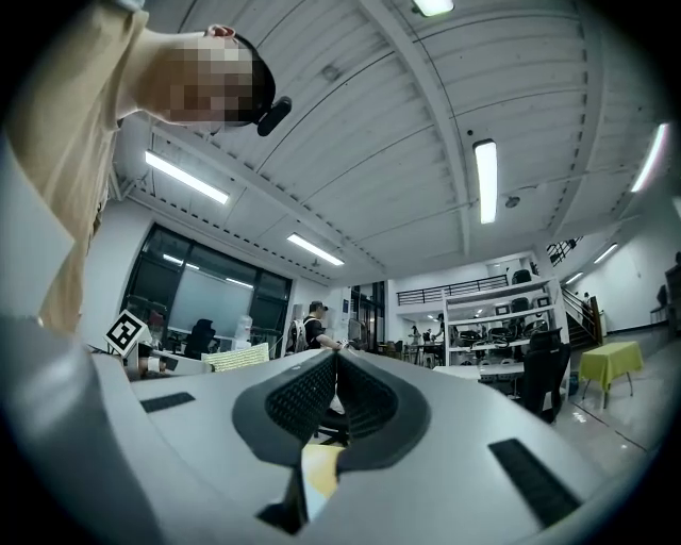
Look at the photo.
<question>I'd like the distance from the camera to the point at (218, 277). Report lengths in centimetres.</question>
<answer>319.2 centimetres, roughly.</answer>
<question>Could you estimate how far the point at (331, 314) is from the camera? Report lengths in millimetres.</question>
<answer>About 4929 millimetres.</answer>
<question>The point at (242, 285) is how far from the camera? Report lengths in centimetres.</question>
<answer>Somewhere near 356.2 centimetres.</answer>
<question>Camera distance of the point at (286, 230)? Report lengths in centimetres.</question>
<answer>That's 287.9 centimetres.</answer>
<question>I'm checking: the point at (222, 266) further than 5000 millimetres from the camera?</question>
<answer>no</answer>
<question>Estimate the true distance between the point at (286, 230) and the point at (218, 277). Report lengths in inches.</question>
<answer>About 80.0 inches apart.</answer>
